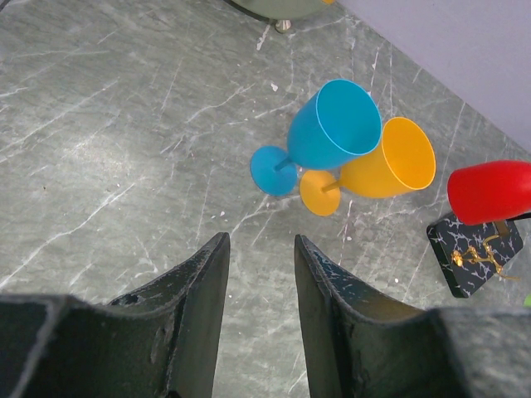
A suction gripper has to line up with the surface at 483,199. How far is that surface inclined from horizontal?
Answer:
89 deg
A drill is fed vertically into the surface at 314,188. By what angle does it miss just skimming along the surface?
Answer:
89 deg
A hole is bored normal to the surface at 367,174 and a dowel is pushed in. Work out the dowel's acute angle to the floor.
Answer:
10 deg
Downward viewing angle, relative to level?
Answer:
59 deg
